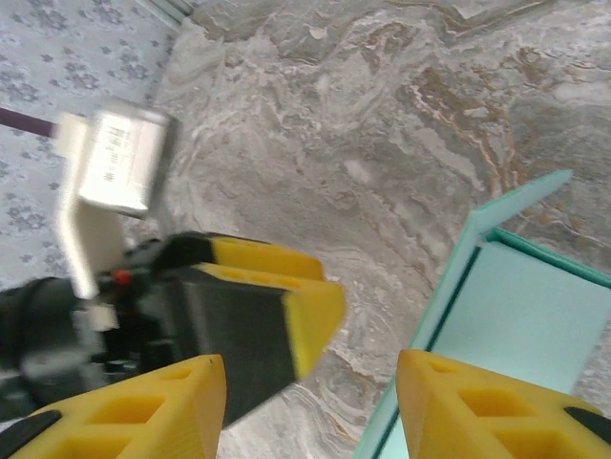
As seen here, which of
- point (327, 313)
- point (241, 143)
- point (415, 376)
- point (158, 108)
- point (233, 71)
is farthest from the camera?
point (158, 108)

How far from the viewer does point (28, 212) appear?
53.9 centimetres

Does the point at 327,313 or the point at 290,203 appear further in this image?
the point at 290,203

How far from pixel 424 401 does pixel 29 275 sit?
64.9 centimetres

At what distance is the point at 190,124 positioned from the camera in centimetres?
50.8

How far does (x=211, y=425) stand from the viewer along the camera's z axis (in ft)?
0.275

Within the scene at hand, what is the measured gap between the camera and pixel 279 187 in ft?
1.187

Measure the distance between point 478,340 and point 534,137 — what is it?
16.2 centimetres

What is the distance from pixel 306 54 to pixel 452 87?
6.95 inches

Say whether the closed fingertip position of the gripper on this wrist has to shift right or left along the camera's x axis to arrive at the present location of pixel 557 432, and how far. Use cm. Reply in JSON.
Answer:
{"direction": "right", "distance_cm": 3.8}

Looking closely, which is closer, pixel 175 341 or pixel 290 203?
pixel 175 341

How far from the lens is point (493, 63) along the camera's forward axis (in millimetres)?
259

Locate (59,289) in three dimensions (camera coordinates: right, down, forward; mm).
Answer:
(-105, 25, 157)

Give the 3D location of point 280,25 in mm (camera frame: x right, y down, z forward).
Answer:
(-31, -241, 438)

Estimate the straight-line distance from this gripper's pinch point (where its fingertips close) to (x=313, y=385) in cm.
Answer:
20.3

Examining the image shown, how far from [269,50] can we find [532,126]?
1.025ft

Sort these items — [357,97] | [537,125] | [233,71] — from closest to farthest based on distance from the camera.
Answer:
[537,125] < [357,97] < [233,71]

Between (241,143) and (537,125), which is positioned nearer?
(537,125)

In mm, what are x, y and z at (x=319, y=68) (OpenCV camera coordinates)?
(13, -162, 373)

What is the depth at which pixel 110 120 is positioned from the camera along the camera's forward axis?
0.136 m

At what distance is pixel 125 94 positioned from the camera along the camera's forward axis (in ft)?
2.022

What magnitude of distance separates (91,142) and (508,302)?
0.158 metres

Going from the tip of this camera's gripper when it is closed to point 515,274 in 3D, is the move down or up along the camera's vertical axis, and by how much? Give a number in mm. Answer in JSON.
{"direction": "up", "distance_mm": 20}

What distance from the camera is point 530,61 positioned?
24.3 centimetres

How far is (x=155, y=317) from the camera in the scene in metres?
0.141

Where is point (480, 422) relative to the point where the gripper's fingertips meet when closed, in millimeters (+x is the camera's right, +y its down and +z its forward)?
(27, -5, -34)

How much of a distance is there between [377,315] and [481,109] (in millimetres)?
160
